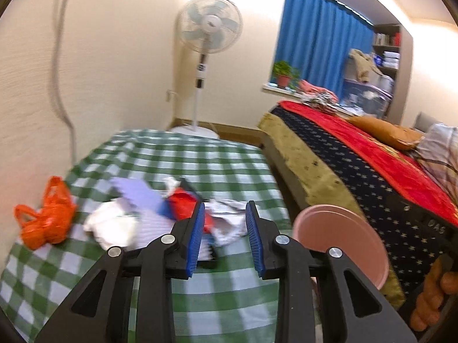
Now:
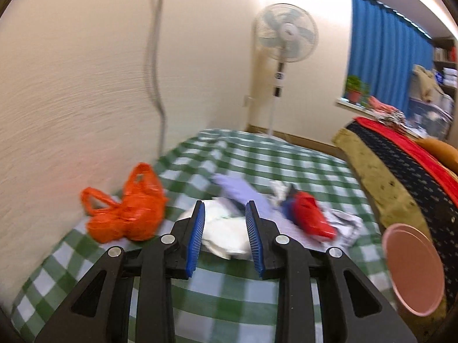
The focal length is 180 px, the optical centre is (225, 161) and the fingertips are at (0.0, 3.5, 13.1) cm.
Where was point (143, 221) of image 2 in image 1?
[54, 227]
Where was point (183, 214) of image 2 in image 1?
[89, 217]
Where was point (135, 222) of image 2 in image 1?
[48, 228]
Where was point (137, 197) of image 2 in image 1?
[49, 207]
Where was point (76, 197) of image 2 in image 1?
[12, 214]
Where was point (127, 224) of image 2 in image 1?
[44, 231]
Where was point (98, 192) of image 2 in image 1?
[26, 207]
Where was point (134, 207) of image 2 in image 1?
[46, 216]
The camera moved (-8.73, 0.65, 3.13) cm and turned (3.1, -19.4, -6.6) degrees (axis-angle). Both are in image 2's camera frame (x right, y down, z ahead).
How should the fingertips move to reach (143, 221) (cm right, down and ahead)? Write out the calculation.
Same point in image 1: (54, 227)
Lens distortion: too large to triangulate
Estimated depth ≈ 17.9 cm
Right of the camera ≈ -9.3 cm
Down from the camera ≈ 6.8 cm
From the fingertips = (right, down, depth) - fingertips = (-9.3, 6.8, 17.9) - (0.0, 3.5, 13.1) = (-9.3, 3.3, 4.8) cm
Would the fingertips close on that exact spot? no
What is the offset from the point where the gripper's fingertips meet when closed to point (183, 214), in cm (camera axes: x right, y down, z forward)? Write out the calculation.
Same point in image 1: (89, 217)
Lens distortion: too large to triangulate
Estimated depth ≈ 24.1 cm
Right of the camera ≈ -5.9 cm
Down from the camera ≈ 7.5 cm
From the fingertips = (right, down, depth) - fingertips = (-5.9, 7.5, 24.1) - (0.0, 3.5, 13.1) = (-5.9, 4.0, 11.0) cm
Would the fingertips close on that exact spot? no
